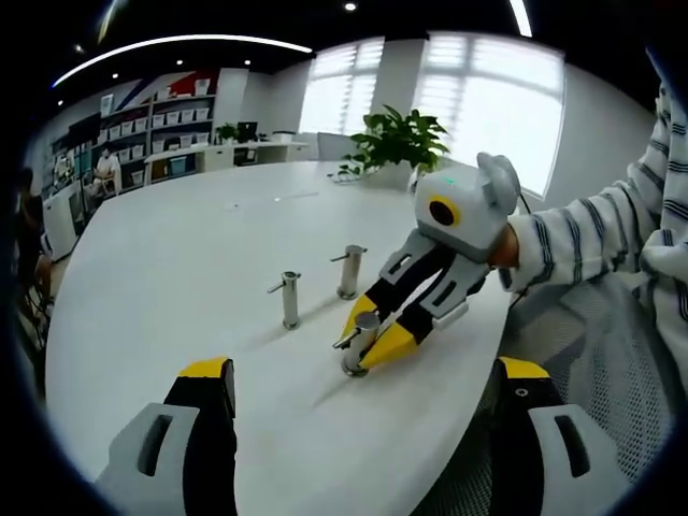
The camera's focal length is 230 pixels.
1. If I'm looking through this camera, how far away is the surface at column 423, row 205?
about 17.2 cm
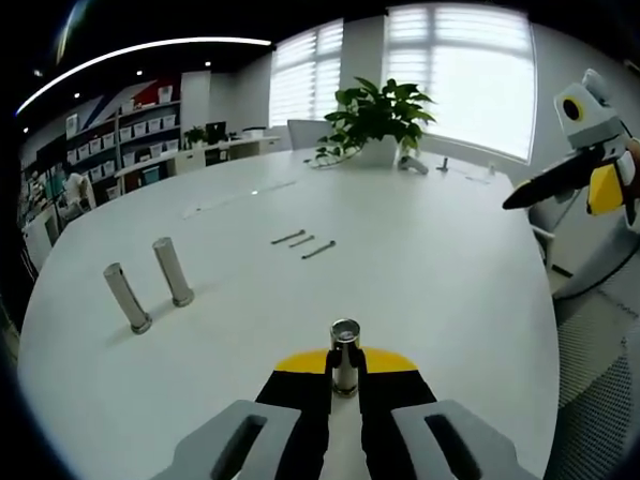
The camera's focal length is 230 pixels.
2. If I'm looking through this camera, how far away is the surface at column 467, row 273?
about 22.7 cm
